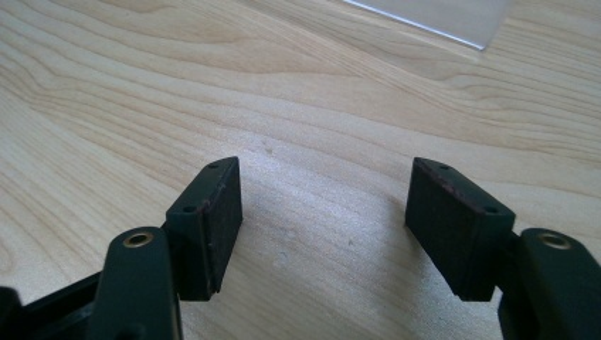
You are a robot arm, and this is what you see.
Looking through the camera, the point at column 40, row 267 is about 4.2 inches away.
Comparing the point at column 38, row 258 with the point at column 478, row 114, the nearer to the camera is the point at column 38, row 258.
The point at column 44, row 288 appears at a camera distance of 4.0 inches.
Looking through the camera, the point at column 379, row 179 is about 4.8 inches away.
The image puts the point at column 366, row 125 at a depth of 5.2 inches.
